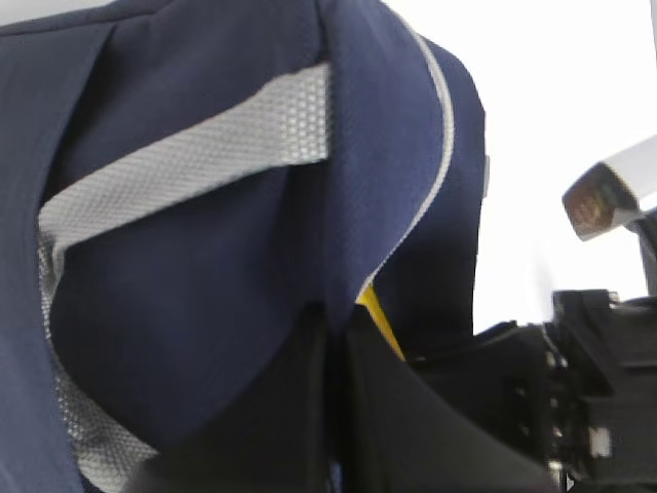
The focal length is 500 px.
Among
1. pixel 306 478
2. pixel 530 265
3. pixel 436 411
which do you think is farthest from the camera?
pixel 530 265

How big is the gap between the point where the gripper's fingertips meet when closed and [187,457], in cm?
6.5

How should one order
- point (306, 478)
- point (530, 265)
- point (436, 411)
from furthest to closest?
point (530, 265), point (436, 411), point (306, 478)

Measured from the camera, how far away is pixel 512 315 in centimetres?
50.6

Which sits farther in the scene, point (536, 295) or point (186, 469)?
point (536, 295)

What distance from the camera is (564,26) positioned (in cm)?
54.2

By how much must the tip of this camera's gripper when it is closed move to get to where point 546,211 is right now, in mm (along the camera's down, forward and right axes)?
(-51, 410, 226)

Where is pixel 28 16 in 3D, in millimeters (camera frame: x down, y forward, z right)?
(-119, 284, -168)

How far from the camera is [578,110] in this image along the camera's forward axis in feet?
1.829

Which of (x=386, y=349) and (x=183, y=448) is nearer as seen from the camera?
(x=183, y=448)

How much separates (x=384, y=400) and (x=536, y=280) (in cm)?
49.5

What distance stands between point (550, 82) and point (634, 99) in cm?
16.5

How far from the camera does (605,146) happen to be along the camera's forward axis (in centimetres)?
58.6

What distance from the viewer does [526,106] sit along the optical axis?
20.12 inches

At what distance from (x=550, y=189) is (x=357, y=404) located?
51.5 centimetres

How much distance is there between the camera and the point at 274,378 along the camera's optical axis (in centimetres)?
8.3

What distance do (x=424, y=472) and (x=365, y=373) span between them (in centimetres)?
3.0

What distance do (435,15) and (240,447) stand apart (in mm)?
455

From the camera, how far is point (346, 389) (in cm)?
9.4

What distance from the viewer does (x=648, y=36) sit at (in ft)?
2.069

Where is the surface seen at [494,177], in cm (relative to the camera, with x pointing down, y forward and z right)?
(-5.1, 49.1, 16.1)

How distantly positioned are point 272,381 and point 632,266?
66.1 cm

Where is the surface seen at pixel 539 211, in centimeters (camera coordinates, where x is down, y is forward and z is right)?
(-1.9, 52.5, 21.8)

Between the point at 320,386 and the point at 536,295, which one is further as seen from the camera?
the point at 536,295

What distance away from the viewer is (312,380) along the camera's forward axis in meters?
0.083

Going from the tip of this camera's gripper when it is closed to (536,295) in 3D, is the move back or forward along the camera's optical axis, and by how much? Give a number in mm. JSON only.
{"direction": "forward", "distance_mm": 406}
